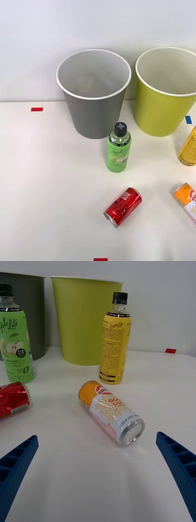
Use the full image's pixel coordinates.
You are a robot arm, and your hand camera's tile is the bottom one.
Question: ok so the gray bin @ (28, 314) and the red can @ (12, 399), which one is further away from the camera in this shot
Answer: gray bin

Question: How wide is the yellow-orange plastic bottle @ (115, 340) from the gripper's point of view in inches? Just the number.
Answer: 2.4

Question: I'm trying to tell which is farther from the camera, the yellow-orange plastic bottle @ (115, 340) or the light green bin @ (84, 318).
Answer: light green bin

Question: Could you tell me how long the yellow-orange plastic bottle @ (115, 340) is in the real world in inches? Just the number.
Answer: 8.1

